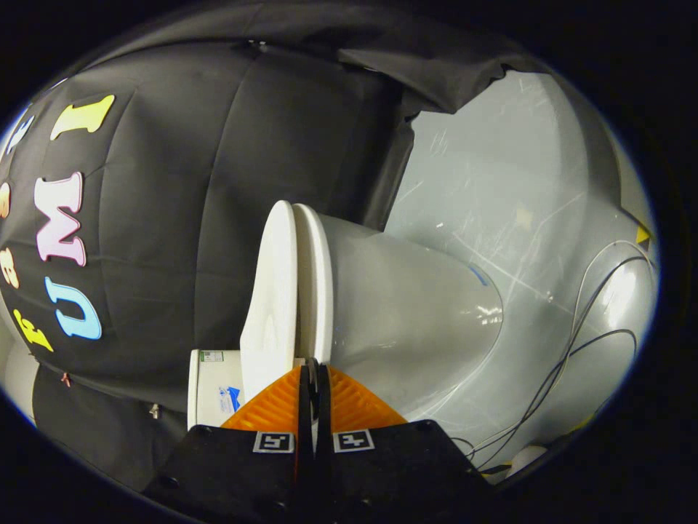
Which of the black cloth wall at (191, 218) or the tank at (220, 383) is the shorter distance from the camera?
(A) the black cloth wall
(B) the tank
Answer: (B)
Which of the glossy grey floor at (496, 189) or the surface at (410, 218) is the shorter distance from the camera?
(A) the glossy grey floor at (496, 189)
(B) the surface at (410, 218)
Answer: (A)
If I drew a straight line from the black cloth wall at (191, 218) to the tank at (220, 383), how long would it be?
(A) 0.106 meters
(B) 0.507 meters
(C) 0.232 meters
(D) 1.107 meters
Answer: (B)
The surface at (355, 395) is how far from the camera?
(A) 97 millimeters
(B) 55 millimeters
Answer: (A)
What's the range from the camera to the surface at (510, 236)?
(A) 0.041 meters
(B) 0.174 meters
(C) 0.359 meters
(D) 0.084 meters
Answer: (C)
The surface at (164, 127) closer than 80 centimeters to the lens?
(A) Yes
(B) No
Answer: (A)
